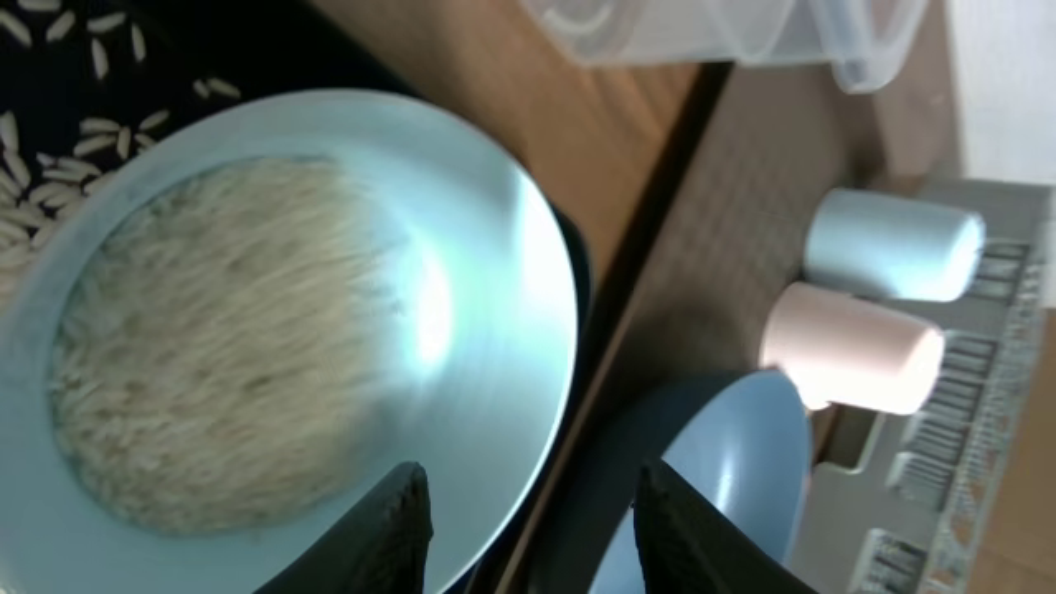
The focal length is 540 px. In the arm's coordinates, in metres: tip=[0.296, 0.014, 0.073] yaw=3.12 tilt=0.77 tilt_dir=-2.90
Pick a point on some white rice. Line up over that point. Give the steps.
White rice: pixel (192, 297)
Going straight down, the gripper lands at: (333, 357)
Offset right in the picture ≈ -0.032 m
Offset up in the picture ≈ 0.023 m
Picture right, in the arm's axes = (cos(yaw), sin(yaw)) = (cos(3.12), sin(3.12)) = (-1.000, 0.022)
Picture up, in the arm's axes = (-sin(yaw), cos(yaw)) = (-0.022, -1.000)
Move = offset right · picture right + offset up · picture up = -0.032 · (-1.000, 0.022) + 0.023 · (-0.022, -1.000) = (0.031, -0.024) m
Goal = tip + move = (0.296, 0.014) + (0.031, -0.024) = (0.327, -0.010) m
Length of the move = √(0.031² + (-0.024)²) = 0.039 m
Lined up before moving (within 0.02 m)? 0.039 ≥ 0.02, so no
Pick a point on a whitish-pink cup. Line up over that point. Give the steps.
Whitish-pink cup: pixel (855, 352)
Going straight down, the gripper lands at: (333, 357)
Offset right in the picture ≈ 0.287 m
Offset up in the picture ≈ -0.057 m
Picture right, in the arm's axes = (cos(yaw), sin(yaw)) = (cos(3.12), sin(3.12)) = (-1.000, 0.022)
Picture up, in the arm's axes = (-sin(yaw), cos(yaw)) = (-0.022, -1.000)
Move = offset right · picture right + offset up · picture up = 0.287 · (-1.000, 0.022) + (-0.057) · (-0.022, -1.000) = (-0.286, 0.063) m
Goal = tip + move = (0.296, 0.014) + (-0.286, 0.063) = (0.010, 0.077) m
Length of the move = √((-0.286)² + 0.063²) = 0.293 m
Lined up before moving (within 0.02 m)? 0.293 ≥ 0.02, so no
